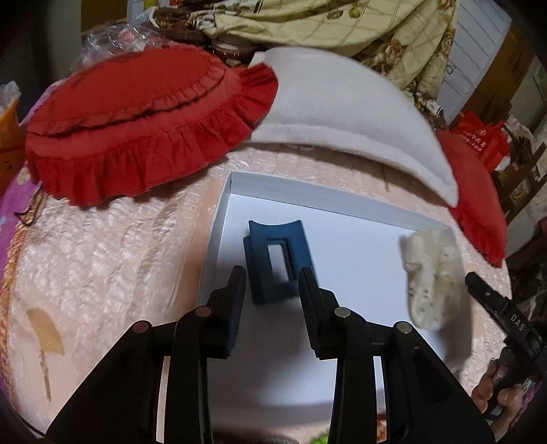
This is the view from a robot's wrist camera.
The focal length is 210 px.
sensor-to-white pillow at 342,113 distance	22.4 cm
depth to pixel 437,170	25.2 cm
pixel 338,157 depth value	28.9 cm
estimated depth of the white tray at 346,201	21.7 cm
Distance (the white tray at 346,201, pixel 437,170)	19.8 cm
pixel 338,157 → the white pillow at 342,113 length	7.6 cm
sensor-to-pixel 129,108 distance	14.1 cm
